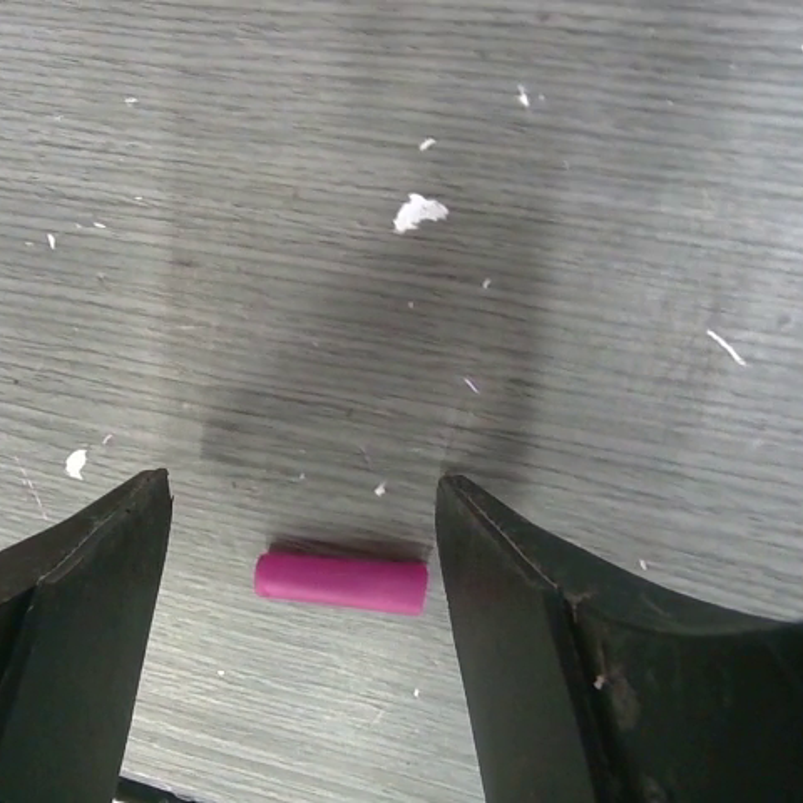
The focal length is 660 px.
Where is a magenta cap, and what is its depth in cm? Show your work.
Position in the image: (388, 586)
Edges: (254, 577), (426, 589)
Span in pixels = √((426 - 254)² + (589 - 577)²) = 172 px
Physical span ≈ 4.2 cm
Depth = focal length · physical span / span in pixels = 660 · 4.2 / 172 = 16.1 cm
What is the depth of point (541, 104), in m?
0.118
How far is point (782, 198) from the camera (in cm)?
11.5
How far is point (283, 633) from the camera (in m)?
0.177
